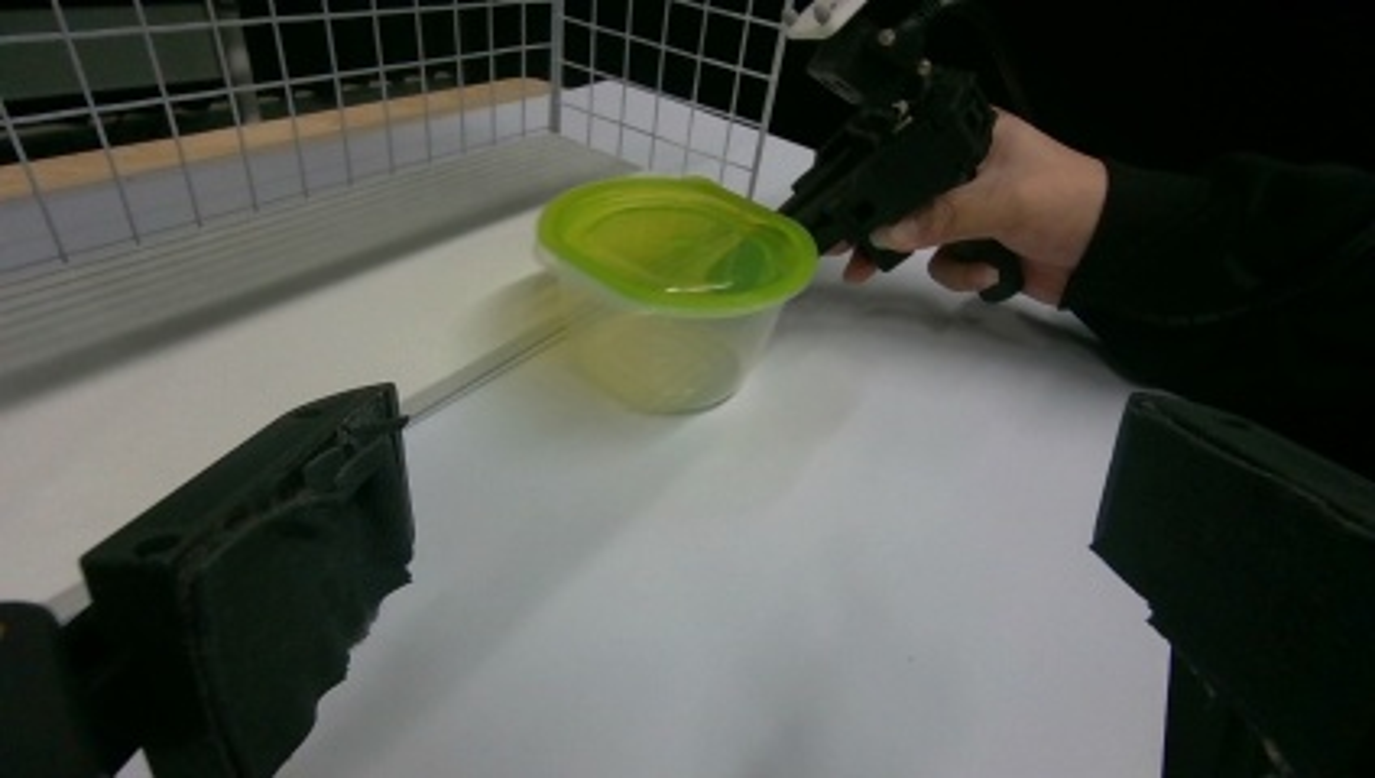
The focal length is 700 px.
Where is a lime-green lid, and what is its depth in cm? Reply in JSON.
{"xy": [679, 244], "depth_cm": 30.9}
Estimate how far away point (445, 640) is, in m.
0.19
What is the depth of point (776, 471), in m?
0.26
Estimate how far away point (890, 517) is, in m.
0.25
